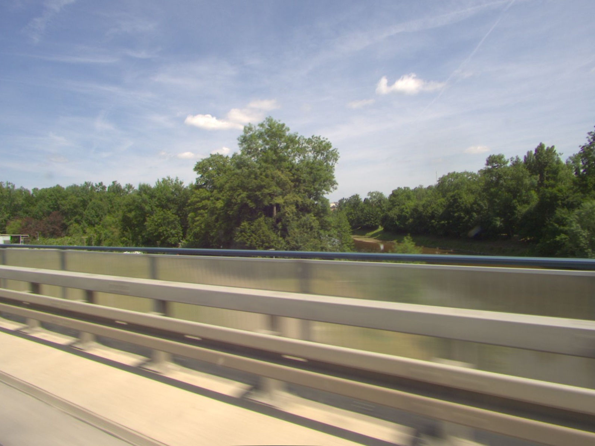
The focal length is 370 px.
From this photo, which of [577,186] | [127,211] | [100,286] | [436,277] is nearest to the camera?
[436,277]

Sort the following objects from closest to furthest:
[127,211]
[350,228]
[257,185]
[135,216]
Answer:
1. [257,185]
2. [350,228]
3. [135,216]
4. [127,211]

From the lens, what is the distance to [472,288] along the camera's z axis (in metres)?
3.07

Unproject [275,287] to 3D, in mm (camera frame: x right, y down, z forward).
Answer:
(-250, 679, 3967)

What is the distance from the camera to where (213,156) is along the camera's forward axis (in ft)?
188

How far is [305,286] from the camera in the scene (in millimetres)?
3794

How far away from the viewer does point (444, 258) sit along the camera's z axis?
10.5 feet

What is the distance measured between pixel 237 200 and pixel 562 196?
6827 centimetres

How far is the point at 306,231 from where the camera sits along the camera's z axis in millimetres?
48625

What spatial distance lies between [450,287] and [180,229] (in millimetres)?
69186

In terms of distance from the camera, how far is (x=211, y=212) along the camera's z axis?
5088 cm

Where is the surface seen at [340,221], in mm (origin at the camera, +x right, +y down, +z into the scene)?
(7351, -291, 64213)

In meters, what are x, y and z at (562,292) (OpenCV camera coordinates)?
(1.92, 0.49, 2.79)

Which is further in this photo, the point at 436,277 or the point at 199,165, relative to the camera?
the point at 199,165

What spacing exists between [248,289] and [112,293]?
1.49m

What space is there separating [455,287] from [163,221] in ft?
223

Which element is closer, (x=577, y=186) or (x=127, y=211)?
(x=127, y=211)

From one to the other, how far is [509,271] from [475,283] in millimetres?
267

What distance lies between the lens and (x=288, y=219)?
1794 inches

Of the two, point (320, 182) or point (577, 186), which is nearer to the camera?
point (320, 182)

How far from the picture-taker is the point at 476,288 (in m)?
3.12

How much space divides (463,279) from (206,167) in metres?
57.7

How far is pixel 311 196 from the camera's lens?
180ft
